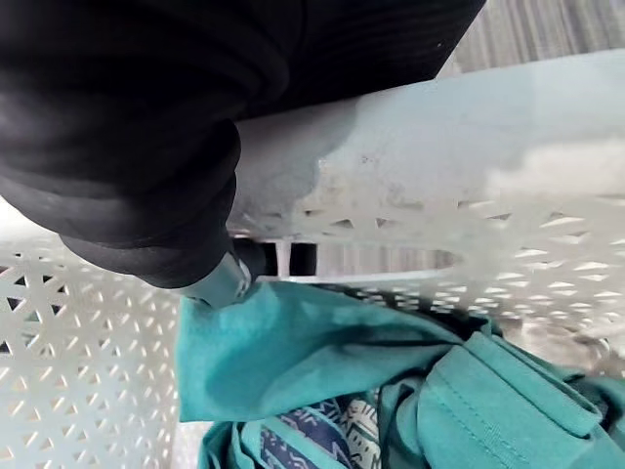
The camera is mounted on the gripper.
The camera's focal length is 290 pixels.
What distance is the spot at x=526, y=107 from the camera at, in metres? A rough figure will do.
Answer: roughly 0.06 m
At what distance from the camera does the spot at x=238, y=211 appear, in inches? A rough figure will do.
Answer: roughly 3 in
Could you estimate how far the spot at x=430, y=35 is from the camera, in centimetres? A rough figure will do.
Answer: roughly 6 cm
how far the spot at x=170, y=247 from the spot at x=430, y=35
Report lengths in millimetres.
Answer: roughly 73 mm
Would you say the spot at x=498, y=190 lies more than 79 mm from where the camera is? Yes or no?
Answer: no
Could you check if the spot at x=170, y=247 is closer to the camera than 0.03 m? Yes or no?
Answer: no
